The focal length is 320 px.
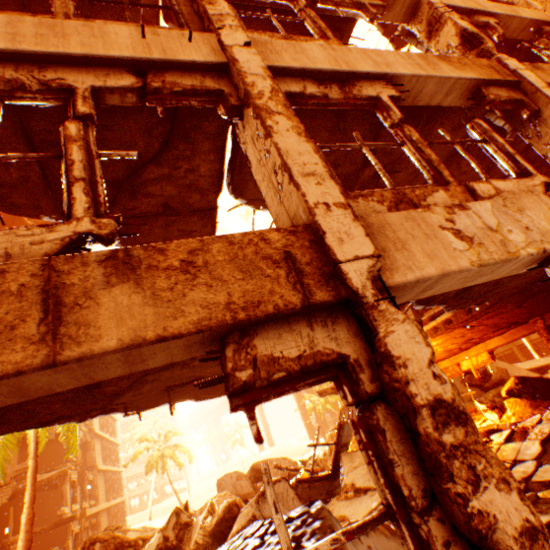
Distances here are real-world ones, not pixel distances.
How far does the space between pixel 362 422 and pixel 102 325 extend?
63.8 inches

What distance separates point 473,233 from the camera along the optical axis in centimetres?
294

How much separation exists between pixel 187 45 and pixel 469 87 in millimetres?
4354

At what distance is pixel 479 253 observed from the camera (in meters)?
2.80

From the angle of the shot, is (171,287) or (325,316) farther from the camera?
(325,316)

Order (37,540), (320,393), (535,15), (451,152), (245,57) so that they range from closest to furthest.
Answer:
1. (245,57)
2. (451,152)
3. (535,15)
4. (320,393)
5. (37,540)

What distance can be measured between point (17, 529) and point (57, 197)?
31.3 metres

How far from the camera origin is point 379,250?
2524 mm

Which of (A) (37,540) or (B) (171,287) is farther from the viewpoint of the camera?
(A) (37,540)

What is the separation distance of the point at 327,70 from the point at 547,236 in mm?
3071

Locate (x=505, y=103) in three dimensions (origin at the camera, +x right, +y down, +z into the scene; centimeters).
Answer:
(361, -269, 517)

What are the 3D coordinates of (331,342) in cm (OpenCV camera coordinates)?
(37, 45, 210)

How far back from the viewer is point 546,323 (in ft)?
33.4

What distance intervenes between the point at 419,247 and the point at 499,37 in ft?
25.8

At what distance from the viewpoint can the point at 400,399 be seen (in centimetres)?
189

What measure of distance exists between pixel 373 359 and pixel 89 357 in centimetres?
170

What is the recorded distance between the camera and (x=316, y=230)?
2.42 m

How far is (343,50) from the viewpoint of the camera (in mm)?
4447

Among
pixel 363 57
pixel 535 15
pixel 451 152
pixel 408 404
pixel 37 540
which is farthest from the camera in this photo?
pixel 37 540

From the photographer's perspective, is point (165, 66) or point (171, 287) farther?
point (165, 66)

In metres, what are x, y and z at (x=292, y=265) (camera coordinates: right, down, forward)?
(0.12, -0.06, 2.23)

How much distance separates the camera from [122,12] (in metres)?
5.27

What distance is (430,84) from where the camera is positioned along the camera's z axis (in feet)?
15.7
